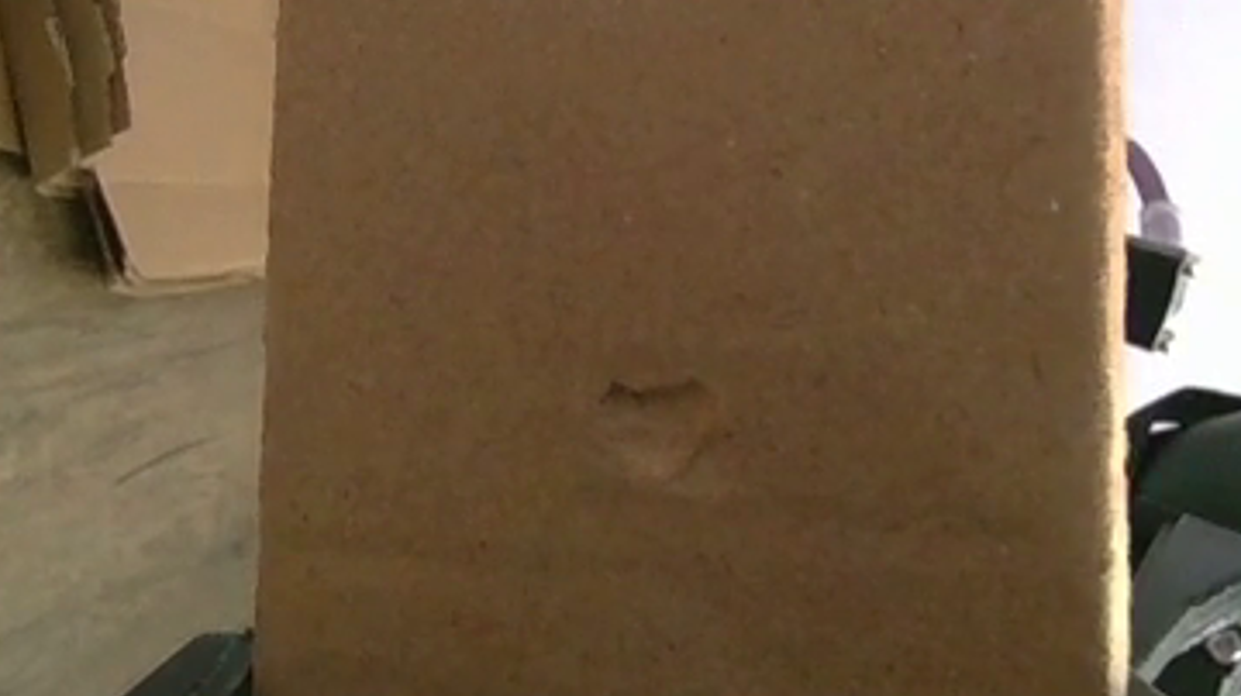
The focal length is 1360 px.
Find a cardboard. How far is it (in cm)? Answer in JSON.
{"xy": [691, 577], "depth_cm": 7.3}
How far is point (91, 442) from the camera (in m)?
0.574
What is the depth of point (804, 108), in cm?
7.4
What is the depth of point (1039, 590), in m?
0.069
